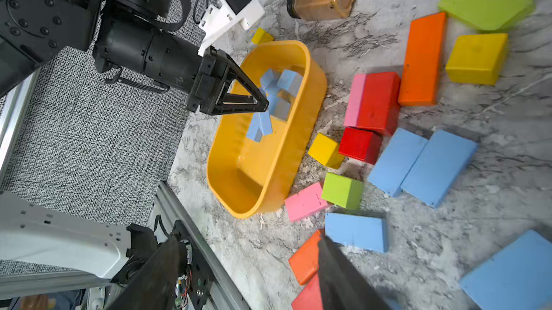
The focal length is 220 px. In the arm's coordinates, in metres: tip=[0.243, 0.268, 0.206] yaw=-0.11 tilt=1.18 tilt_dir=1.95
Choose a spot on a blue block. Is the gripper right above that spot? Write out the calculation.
Blue block: at (399, 155)
Spot straight below the gripper: (403, 253)
Gap right in the image ≈ 0.025 m
Gap up in the image ≈ 0.081 m
Image right, in the arm's axes = (cos(yaw), sin(yaw)) = (cos(-0.11), sin(-0.11)) = (0.994, -0.110)
Image up, in the arm's axes = (-sin(yaw), cos(yaw)) = (0.110, 0.994)
Move = gap right × image right + gap up × image up = 0.025 × (0.994, -0.110) + 0.081 × (0.110, 0.994) = (0.034, 0.078) m
Target = tip + move = (0.243, 0.268) + (0.034, 0.078) = (0.277, 0.346) m
Distance to move = √(0.034² + 0.078²) = 0.085 m
Lined up (within 0.02 m)? 0.085 ≥ 0.02, so no
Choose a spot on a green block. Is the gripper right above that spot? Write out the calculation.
Green block: at (343, 189)
Spot straight below the gripper: (403, 253)
Gap right in the image ≈ -0.033 m
Gap up in the image ≈ 0.058 m
Image right, in the arm's axes = (cos(yaw), sin(yaw)) = (cos(-0.11), sin(-0.11)) = (0.994, -0.110)
Image up, in the arm's axes = (-sin(yaw), cos(yaw)) = (0.110, 0.994)
Move = gap right × image right + gap up × image up = -0.033 × (0.994, -0.110) + 0.058 × (0.110, 0.994) = (-0.026, 0.061) m
Target = tip + move = (0.243, 0.268) + (-0.026, 0.061) = (0.217, 0.329) m
Distance to move = √((-0.026)² + 0.061²) = 0.066 m
Lined up (within 0.02 m)? 0.066 ≥ 0.02, so no
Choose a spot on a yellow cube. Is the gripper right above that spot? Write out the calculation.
Yellow cube: at (477, 58)
Spot straight below the gripper: (403, 253)
Gap right in the image ≈ 0.104 m
Gap up in the image ≈ 0.134 m
Image right, in the arm's axes = (cos(yaw), sin(yaw)) = (cos(-0.11), sin(-0.11)) = (0.994, -0.110)
Image up, in the arm's axes = (-sin(yaw), cos(yaw)) = (0.110, 0.994)
Move = gap right × image right + gap up × image up = 0.104 × (0.994, -0.110) + 0.134 × (0.110, 0.994) = (0.118, 0.122) m
Target = tip + move = (0.243, 0.268) + (0.118, 0.122) = (0.361, 0.390) m
Distance to move = √(0.118² + 0.122²) = 0.170 m
Lined up (within 0.02 m)? 0.170 ≥ 0.02, so no
